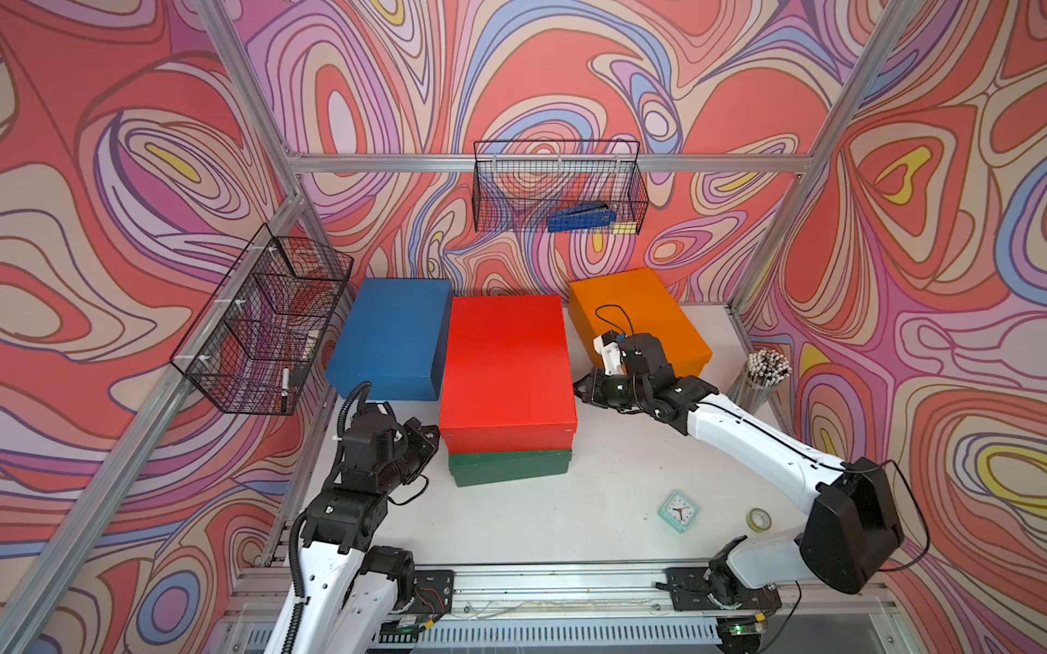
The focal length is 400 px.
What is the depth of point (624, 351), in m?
0.646
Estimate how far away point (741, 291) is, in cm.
121.4
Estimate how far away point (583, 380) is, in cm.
78.1
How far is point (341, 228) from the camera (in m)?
1.049
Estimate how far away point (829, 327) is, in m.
0.879
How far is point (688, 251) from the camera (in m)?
1.130
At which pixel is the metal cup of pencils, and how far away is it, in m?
(765, 369), 0.855 m
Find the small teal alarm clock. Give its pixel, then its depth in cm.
(676, 510), 82.4 cm
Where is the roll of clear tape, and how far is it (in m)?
(759, 520), 0.836 m
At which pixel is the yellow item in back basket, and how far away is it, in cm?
(619, 228), 85.7 cm
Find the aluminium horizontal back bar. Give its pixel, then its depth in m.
(790, 164), 0.917 m
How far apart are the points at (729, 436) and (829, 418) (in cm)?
54.3
